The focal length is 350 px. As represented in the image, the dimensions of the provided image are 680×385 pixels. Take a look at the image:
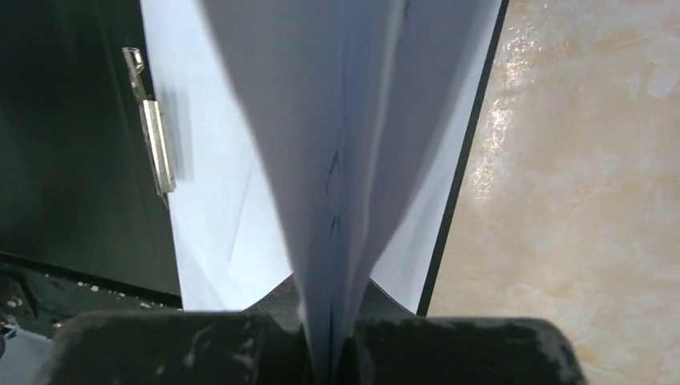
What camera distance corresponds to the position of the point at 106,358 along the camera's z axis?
0.102 ft

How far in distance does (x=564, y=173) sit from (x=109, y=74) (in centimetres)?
31.7

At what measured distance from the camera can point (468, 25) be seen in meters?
0.184

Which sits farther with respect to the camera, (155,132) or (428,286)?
(428,286)

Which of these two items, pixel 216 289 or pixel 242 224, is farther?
pixel 216 289

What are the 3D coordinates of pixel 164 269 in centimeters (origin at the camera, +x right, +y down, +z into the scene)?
(-17.1, 7.2, 33.6)

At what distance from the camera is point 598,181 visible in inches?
8.23

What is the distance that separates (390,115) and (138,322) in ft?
0.637

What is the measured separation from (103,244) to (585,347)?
0.440m

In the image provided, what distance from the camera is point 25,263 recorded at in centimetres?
38.9

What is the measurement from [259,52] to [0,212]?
34.9 centimetres

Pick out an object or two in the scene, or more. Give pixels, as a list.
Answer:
- held file (345, 120)

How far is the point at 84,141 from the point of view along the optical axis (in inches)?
11.20

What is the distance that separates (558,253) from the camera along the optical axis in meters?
0.237

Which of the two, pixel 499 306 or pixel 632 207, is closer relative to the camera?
pixel 632 207

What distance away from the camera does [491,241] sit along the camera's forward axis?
24.4 centimetres

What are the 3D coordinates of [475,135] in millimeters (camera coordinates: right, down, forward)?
(83, -37, 212)

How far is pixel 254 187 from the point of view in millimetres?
266
